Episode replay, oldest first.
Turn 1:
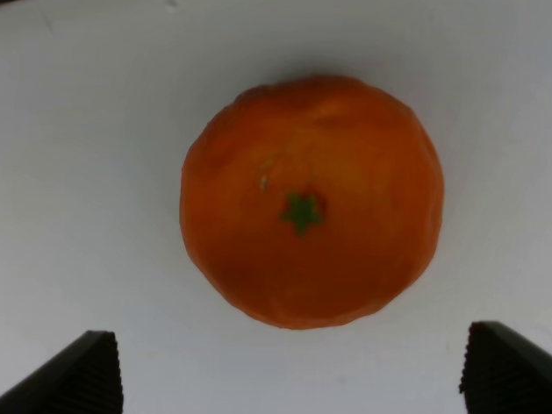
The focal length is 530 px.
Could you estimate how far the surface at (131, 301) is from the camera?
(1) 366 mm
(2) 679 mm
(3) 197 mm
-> 3
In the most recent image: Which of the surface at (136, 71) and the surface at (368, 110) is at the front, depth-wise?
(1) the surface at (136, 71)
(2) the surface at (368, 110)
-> 2
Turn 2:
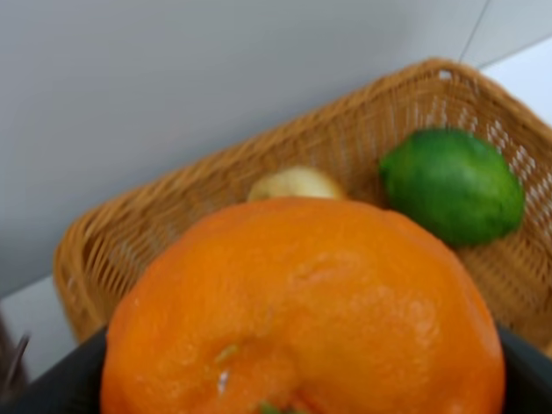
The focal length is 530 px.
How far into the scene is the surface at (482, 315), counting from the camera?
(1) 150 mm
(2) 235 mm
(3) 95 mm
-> 3
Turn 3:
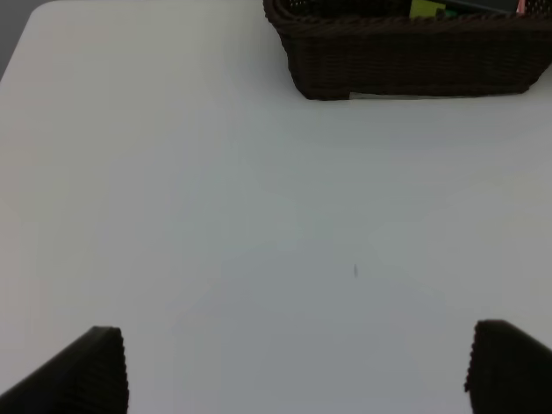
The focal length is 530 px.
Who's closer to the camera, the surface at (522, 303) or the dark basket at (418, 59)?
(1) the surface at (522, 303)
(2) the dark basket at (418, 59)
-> 1
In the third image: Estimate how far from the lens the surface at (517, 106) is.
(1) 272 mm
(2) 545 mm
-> 2
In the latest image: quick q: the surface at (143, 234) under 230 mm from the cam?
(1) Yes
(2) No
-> 2
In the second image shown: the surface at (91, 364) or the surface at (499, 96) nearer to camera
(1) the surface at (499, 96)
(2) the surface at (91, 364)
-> 2
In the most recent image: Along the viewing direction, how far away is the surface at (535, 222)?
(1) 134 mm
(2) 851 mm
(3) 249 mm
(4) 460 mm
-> 4
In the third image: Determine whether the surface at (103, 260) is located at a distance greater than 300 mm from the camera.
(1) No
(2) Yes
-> 2
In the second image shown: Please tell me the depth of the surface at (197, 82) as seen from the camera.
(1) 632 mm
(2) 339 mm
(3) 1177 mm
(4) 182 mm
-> 2
